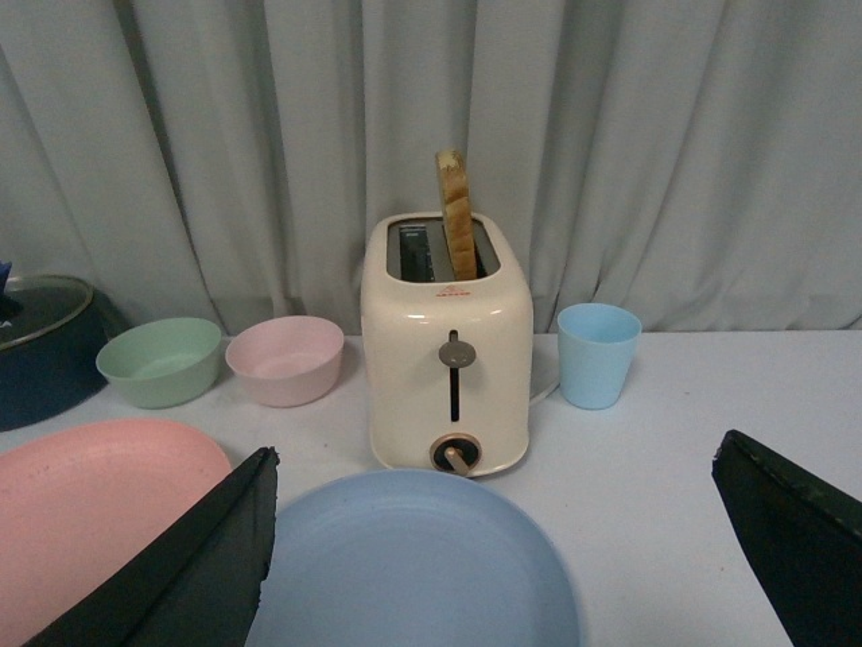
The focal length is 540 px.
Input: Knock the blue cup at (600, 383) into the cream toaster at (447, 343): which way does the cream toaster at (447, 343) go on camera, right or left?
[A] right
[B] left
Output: [B] left
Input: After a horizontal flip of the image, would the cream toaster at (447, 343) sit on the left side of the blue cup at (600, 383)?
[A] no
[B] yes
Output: [A] no
